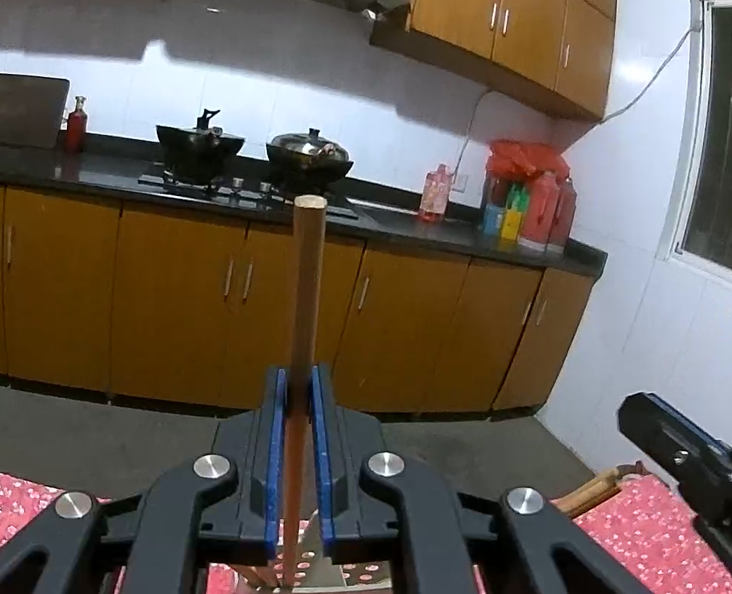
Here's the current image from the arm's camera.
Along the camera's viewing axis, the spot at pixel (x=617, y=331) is 1.77 meters out.
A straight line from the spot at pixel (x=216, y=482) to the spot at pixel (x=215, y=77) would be 1.84 meters long.
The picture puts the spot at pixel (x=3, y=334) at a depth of 1.10 meters.
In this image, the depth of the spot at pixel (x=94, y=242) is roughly 1.12 meters.
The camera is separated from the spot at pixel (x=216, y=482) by 0.07 meters.
